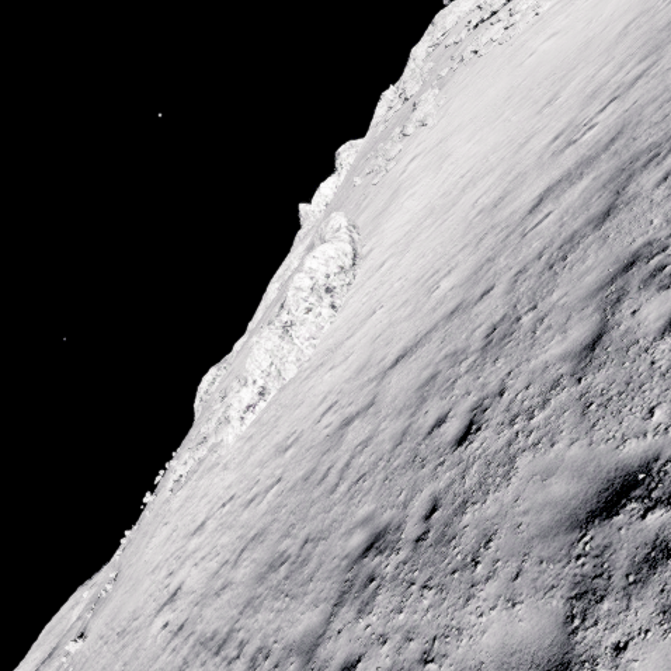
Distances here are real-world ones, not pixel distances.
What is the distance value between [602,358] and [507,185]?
11.8 metres

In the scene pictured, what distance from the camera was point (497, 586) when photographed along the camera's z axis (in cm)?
409

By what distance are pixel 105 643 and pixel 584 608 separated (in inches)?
844

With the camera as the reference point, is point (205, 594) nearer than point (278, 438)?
Yes

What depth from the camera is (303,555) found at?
345 inches

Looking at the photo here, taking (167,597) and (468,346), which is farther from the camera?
(167,597)

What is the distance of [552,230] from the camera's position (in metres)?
9.95

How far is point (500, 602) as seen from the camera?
3.92m

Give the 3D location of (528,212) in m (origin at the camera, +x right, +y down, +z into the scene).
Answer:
(5.35, -3.35, 12.26)

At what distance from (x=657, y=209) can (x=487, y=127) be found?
58.0ft

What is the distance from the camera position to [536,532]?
13.7 feet

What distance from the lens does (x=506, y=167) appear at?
55.6 feet

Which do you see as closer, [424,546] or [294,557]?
[424,546]

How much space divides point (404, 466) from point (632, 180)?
276 inches

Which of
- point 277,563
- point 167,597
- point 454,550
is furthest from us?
point 167,597

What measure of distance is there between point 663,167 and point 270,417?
16.4 metres

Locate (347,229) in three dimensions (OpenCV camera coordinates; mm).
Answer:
(802, -5819, 25872)

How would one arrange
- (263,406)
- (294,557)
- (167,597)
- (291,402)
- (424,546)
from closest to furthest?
1. (424,546)
2. (294,557)
3. (167,597)
4. (291,402)
5. (263,406)

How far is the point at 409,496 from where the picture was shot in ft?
22.5

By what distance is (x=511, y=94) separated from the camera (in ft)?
74.4

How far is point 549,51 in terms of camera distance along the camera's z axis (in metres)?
22.7

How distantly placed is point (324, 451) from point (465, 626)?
831cm

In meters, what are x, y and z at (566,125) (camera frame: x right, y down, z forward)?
(7.81, -7.00, 15.12)
